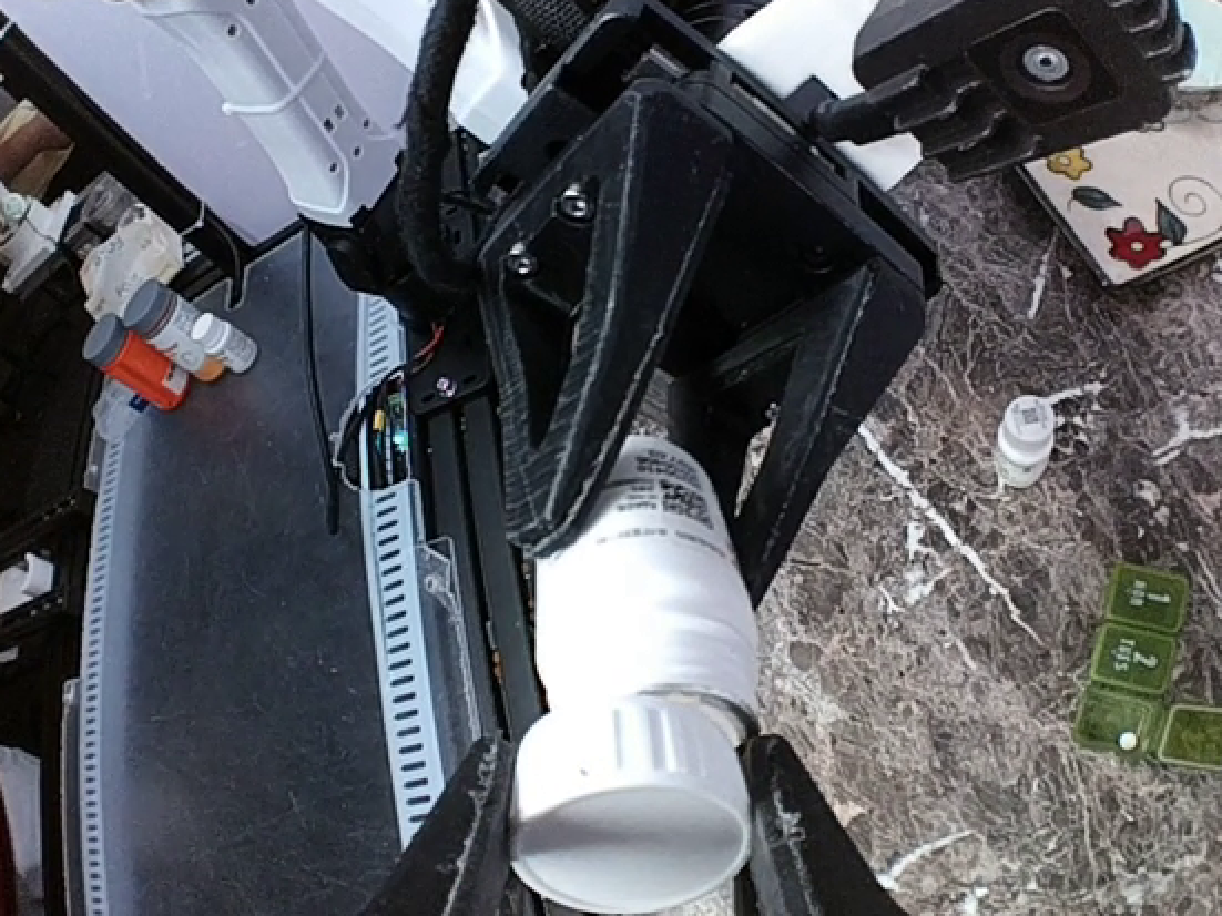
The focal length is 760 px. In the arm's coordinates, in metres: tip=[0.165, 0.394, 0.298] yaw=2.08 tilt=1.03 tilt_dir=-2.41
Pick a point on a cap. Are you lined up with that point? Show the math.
Cap: pixel (630, 821)
Spot straight below the gripper: (629, 771)
Offset right in the picture ≈ 0.006 m
Offset up in the picture ≈ -0.007 m
Picture right, in the arm's axes = (cos(yaw), sin(yaw)) = (cos(2.08), sin(2.08)) = (-0.487, 0.873)
Picture up, in the arm's axes = (-sin(yaw), cos(yaw)) = (-0.873, -0.487)
Move = offset right × picture right + offset up × picture up = 0.006 × (-0.487, 0.873) + (-0.007) × (-0.873, -0.487) = (0.003, 0.009) m
Goal = tip + move = (0.165, 0.394) + (0.003, 0.009) = (0.168, 0.403) m
Distance to move = √(0.003² + 0.009²) = 0.009 m
Lined up (within 0.02 m)? 0.009 < 0.02, so yes
